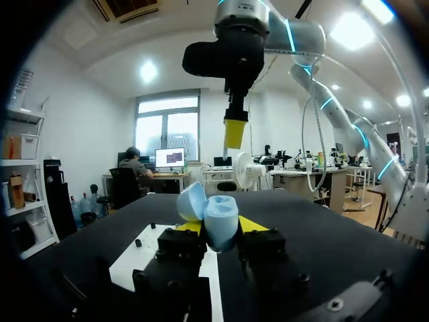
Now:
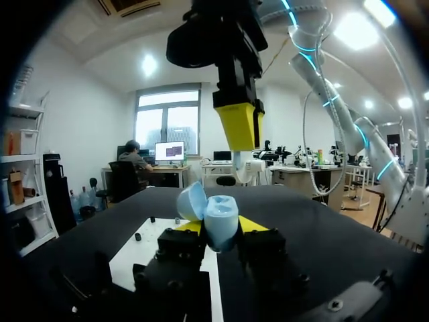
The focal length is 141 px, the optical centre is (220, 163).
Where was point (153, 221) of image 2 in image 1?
[153, 227]
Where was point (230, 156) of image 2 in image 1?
[230, 162]
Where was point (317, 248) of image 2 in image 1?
[319, 251]
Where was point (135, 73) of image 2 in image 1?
[134, 79]
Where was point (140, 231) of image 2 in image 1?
[140, 238]
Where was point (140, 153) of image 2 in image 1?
[140, 159]
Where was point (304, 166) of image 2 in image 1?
[305, 169]
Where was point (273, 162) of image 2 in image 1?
[274, 166]
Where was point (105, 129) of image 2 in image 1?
[105, 136]
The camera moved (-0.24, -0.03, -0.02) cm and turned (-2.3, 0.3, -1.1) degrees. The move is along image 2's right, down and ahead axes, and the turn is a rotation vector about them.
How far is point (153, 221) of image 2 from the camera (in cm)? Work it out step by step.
In image 1: (153, 227)
Lens distortion: too large to triangulate
Depth: about 27.1 cm
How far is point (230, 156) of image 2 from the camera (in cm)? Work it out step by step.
In image 1: (230, 162)
Lens distortion: small
Without the rotation = (230, 162) rotated by (2.3, -0.3, 1.1) degrees = (229, 157)
Shift in x = 229 - 230 = -1 px, too small to triangulate
Depth: about 246.5 cm
